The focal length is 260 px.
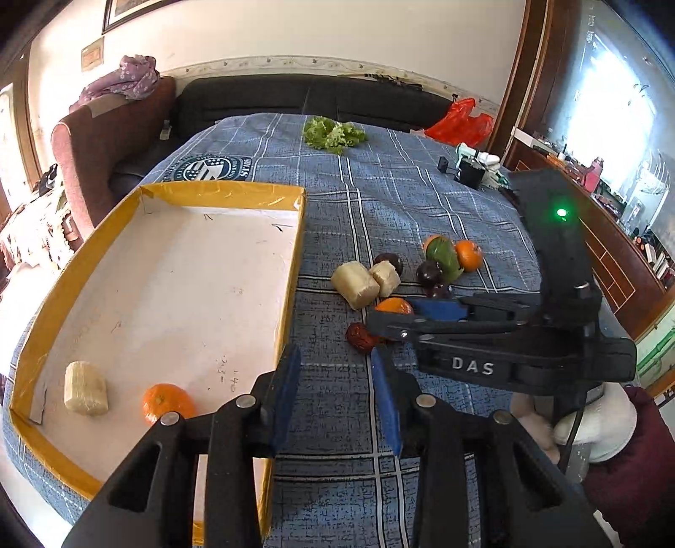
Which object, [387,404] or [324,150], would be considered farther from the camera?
[324,150]

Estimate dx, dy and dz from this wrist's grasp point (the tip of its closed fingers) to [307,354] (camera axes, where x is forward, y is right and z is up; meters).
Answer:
(0.059, -0.021, -0.018)

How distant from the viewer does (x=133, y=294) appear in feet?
0.62

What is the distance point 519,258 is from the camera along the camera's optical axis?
1.013 ft

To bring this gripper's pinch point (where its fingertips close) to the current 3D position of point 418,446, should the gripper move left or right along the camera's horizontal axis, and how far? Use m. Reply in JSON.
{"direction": "right", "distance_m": 0.025}

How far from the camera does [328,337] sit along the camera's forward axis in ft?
0.66

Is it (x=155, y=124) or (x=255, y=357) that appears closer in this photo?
(x=255, y=357)

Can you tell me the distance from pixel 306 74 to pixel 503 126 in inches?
50.38

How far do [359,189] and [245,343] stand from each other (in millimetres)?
280

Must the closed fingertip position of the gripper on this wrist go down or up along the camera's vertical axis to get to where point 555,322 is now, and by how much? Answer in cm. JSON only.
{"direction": "up", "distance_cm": 1.7}

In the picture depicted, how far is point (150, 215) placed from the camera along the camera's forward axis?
0.26 m

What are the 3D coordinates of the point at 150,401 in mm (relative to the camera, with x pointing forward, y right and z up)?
(112, -109, -69)

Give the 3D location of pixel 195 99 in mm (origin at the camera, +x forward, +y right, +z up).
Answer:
(1090, -844, 1109)

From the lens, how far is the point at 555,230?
3.13 inches

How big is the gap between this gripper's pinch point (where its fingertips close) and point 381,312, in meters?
0.06

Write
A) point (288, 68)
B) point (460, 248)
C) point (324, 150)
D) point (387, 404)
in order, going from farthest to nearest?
point (288, 68) > point (324, 150) > point (460, 248) > point (387, 404)

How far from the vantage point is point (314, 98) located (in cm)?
118.6

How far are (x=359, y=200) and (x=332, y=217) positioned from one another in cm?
5.2

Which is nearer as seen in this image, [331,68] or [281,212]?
[281,212]

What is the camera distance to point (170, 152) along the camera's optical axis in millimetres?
1025

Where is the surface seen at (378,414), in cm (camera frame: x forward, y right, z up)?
(16.4, 2.9, -9.1)

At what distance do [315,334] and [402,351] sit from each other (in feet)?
0.23

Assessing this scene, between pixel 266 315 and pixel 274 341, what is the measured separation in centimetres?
2.5

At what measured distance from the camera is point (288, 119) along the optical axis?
1.879 ft

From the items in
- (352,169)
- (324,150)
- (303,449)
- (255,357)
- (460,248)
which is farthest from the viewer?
(324,150)

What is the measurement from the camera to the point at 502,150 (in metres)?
1.25

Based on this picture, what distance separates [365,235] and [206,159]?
1.047 ft
